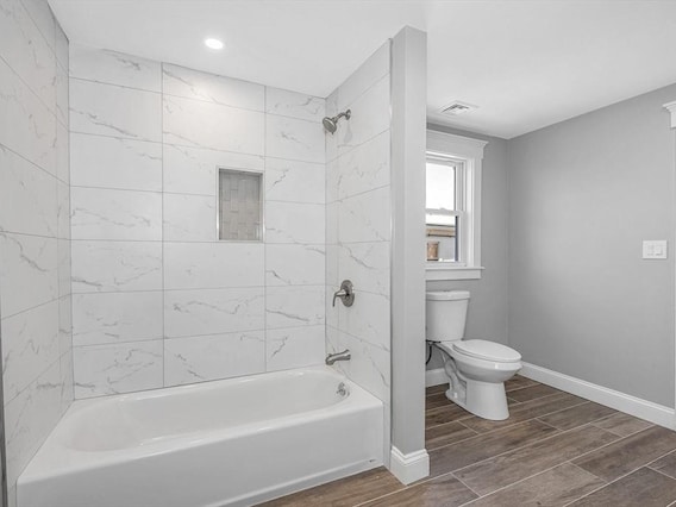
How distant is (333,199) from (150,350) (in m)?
1.50

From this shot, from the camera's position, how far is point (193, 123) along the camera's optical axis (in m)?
2.26

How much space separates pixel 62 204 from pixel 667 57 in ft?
11.3

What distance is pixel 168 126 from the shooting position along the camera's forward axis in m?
2.20

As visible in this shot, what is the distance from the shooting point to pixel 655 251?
96.0 inches

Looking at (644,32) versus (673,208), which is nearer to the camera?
(644,32)

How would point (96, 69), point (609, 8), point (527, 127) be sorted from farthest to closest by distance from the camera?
1. point (527, 127)
2. point (96, 69)
3. point (609, 8)

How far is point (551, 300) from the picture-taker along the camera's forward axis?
314 cm

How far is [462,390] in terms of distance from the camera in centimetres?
280

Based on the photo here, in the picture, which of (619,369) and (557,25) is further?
(619,369)

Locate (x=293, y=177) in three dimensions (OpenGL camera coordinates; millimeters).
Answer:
(-314, 535, -2548)

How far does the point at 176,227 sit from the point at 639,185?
3175mm

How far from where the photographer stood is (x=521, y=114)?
2.94m

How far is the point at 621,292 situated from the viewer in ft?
8.68

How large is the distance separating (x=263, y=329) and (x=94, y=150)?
1449 mm

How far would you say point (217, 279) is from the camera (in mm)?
2328

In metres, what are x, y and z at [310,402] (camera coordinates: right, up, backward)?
(-0.19, -1.01, -2.42)

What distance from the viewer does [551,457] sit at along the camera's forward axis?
80.2 inches

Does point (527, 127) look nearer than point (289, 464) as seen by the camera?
No

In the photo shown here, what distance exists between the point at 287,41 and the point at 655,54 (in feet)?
6.83

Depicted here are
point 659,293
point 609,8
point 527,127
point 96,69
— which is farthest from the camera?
point 527,127

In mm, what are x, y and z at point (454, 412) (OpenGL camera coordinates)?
(861, -1176, -2650)

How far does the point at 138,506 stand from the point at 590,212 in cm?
342
